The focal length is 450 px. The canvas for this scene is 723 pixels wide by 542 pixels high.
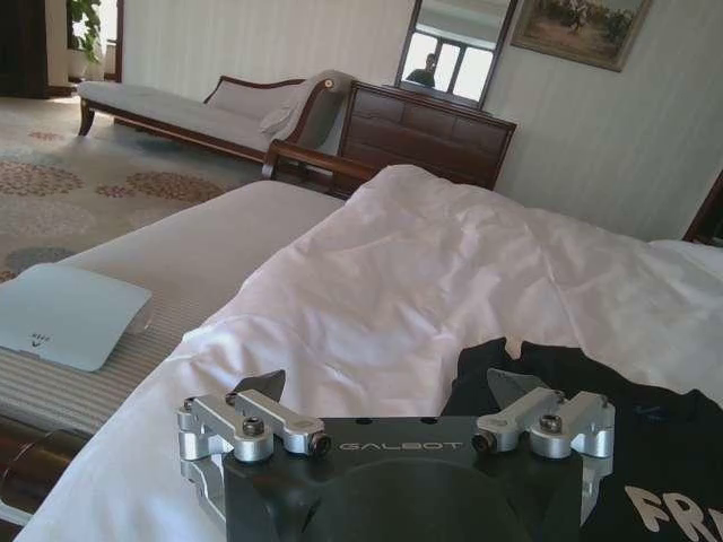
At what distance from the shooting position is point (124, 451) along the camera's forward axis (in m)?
0.303

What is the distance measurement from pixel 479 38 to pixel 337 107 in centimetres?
114.9

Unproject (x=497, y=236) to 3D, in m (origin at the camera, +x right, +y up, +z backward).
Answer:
(0.327, 0.100, -1.086)

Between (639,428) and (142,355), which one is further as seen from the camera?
(142,355)

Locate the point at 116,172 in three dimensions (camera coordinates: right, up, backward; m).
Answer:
(-1.559, 0.666, -2.795)

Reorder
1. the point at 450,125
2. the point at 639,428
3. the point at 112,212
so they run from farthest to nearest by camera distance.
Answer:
the point at 450,125
the point at 112,212
the point at 639,428

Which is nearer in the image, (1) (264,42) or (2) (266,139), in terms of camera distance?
(2) (266,139)

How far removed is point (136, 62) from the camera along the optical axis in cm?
376.8

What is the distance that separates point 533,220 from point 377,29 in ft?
8.599

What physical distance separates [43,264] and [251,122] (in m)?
2.923

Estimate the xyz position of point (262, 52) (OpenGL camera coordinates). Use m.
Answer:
(-0.813, 1.812, -3.562)

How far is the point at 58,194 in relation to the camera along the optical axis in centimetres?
225.3

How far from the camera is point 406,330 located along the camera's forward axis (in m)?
0.576

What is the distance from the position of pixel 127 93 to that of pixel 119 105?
0.449ft

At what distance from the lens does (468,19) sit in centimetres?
319.2

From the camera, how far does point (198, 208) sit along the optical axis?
129.4cm

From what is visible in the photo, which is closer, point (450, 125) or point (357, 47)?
point (450, 125)

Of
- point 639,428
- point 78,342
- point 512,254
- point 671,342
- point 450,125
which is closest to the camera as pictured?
point 639,428

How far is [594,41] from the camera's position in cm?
311.6

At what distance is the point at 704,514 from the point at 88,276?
33.06 inches

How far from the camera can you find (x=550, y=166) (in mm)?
3472

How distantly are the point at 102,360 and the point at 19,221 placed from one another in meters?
1.740

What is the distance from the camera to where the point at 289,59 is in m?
3.546
